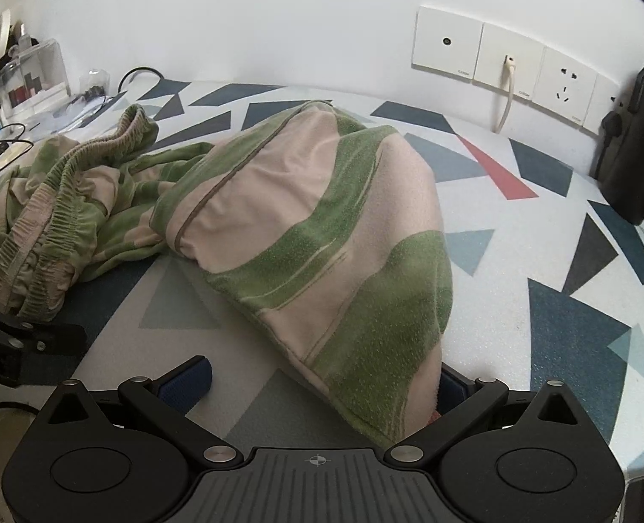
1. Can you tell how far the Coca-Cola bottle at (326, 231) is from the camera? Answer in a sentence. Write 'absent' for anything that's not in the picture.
absent
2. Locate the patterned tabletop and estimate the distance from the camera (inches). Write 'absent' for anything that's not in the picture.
(584, 329), 6.5 inches
